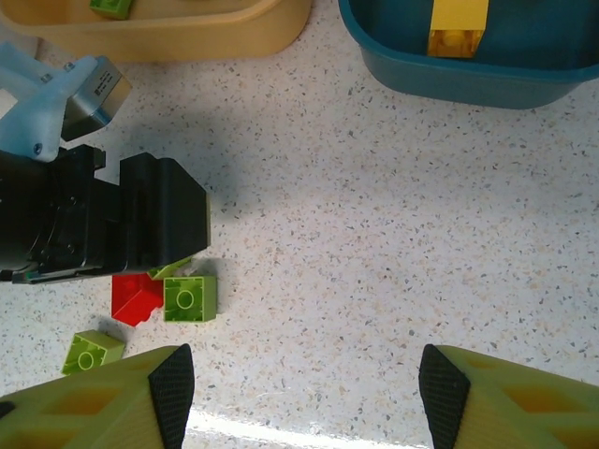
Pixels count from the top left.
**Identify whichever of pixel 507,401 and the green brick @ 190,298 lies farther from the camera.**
green brick @ 190,298

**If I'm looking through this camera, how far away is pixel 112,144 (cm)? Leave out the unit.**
30.9

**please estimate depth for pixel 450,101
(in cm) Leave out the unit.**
25.1

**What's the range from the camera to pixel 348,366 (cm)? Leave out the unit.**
24.8

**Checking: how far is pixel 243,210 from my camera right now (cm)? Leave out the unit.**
27.6

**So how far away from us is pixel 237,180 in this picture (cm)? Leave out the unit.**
28.0

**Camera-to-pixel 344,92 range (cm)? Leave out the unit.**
26.8

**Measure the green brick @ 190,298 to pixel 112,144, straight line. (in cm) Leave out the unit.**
15.5

